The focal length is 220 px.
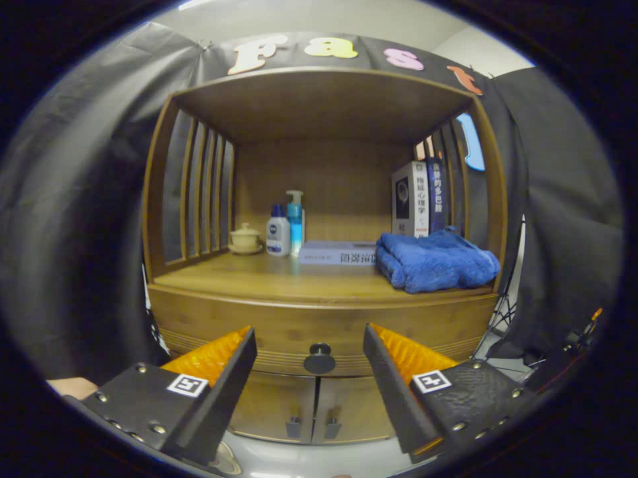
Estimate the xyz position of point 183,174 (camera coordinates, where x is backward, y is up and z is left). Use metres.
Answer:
(-0.344, 0.148, 0.261)

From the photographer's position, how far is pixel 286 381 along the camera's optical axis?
0.740 feet

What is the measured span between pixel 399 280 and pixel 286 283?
0.16 m

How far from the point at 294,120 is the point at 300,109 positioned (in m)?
0.06

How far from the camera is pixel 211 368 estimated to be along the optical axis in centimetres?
8.0

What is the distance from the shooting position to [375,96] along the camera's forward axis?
312mm

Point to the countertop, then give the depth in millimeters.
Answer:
[280,279], 324 millimeters

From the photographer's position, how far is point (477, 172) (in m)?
0.67

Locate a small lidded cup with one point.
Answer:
[246, 238]

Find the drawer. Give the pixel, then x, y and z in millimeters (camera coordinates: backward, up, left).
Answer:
(319,328), at (-245, -125, -1)

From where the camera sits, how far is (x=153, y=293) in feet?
0.80

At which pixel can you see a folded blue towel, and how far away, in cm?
[436,260], 25.1 cm

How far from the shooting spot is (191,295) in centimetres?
24.4

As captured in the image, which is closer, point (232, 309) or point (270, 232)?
point (232, 309)

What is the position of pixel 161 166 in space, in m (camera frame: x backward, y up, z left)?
(-0.266, 0.140, 0.253)

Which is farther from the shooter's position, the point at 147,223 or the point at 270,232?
the point at 270,232

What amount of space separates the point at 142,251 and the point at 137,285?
13.7cm

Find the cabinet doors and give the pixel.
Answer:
(307, 407)

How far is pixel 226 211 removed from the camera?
0.57 meters

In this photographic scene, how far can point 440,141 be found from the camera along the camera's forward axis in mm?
401

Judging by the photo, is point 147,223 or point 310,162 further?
point 310,162

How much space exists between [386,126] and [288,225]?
376 mm
